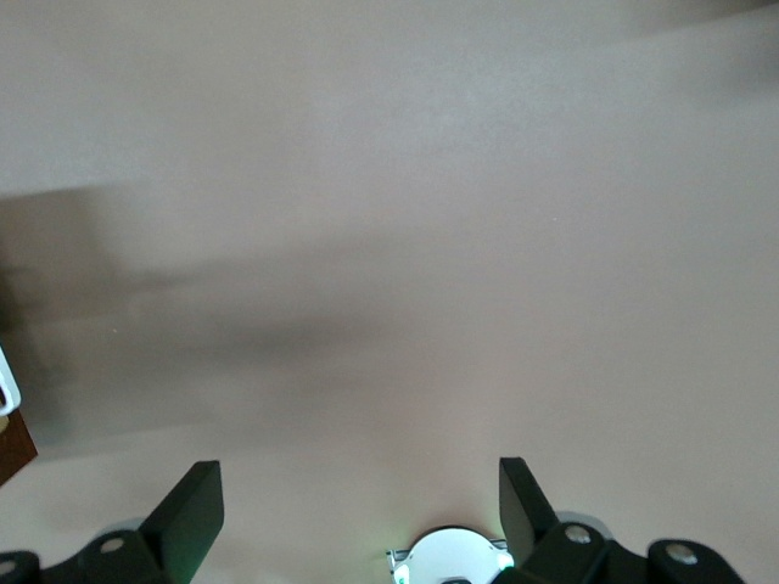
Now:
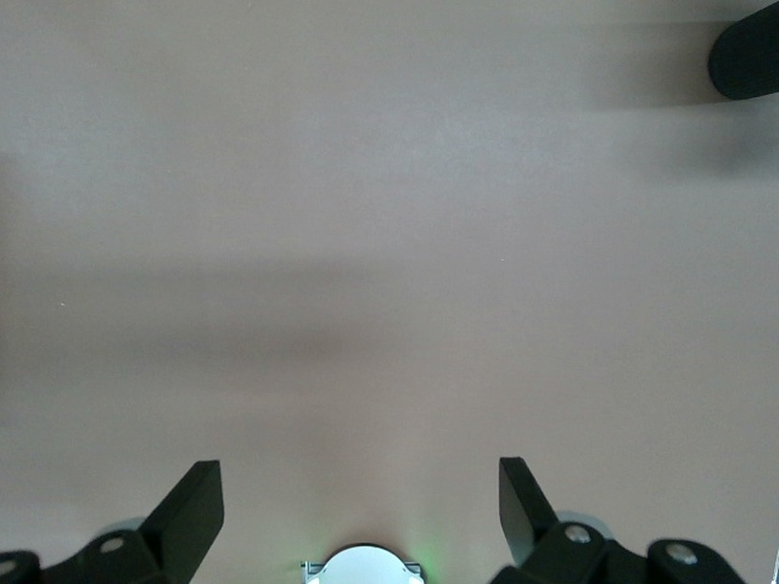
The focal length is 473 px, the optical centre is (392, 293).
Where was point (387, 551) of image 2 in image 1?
[472, 531]
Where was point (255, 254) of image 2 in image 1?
[295, 253]
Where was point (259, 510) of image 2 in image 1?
[338, 505]
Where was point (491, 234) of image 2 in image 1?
[539, 193]
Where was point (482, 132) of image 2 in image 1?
[517, 83]
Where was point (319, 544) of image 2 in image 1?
[403, 530]
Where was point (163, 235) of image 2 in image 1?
[200, 247]
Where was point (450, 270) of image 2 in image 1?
[501, 238]
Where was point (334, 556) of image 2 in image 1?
[419, 541]
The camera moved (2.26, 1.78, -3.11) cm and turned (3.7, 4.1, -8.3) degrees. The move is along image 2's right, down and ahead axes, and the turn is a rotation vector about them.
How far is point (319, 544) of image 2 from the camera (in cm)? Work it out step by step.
Match in image 1: (403, 530)
Lens distortion: small
Without the rotation = (403, 530) rotated by (-3.7, -4.1, 8.3) degrees = (331, 567)
Shift in y = 567 - 544 = 23 px
Pixels from centre = 567 - 293 = 274 px
Depth = (focal length * move down - pixels from centre * move ahead) / shift = (473 * 1.78 - 274 * (-3.11)) / 23 = (841.94 - (-852.14)) / 23 = 1694.08 / 23 = 73.7 cm
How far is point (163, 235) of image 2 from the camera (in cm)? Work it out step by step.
Match in image 1: (200, 247)
Lens distortion: small
Without the rotation = (200, 247) rotated by (-3.7, -4.1, 8.3) degrees = (168, 246)
Shift in y = 246 - 235 = 11 px
Pixels from centre = 246 - 293 = -47 px
Depth = (focal length * move down - pixels from centre * move ahead) / shift = (473 * 1.78 - (-47) * (-3.11)) / 11 = (841.94 - 146.17) / 11 = 695.77 / 11 = 63.3 cm
